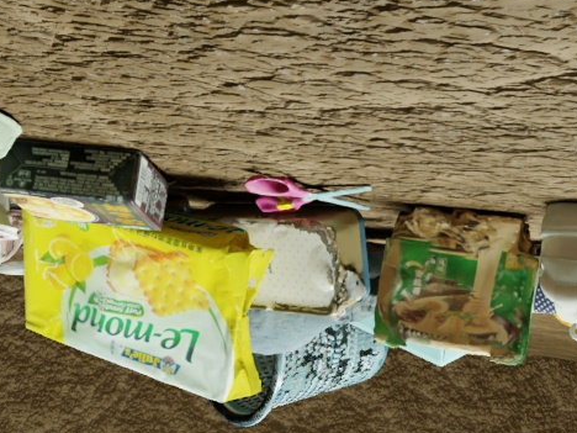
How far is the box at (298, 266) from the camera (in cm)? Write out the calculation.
Edges: (196, 214), (362, 220)
Real size ≈ 14.7 cm
Size in pixels = √((362 − 196)² + (220 − 214)²) = 166 px
Focal length ≈ 1130 px
Distance = focal length × real size / size in pixels = 1130 × 14.7 / 166 = 100.1 cm
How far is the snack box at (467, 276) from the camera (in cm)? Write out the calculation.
Edges: (381, 270), (535, 293)
Real size ≈ 12.8 cm
Size in pixels = √((535 − 381)² + (293 − 270)²) = 156 px
Distance = focal length × real size / size in pixels = 1130 × 12.8 / 156 = 92.7 cm
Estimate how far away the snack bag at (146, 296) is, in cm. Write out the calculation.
Edges: (25, 258), (271, 258)
Real size ≈ 21.9 cm
Size in pixels = 271 − 25 = 246 px
Distance = focal length × real size / size in pixels = 1130 × 21.9 / 246 = 100.6 cm
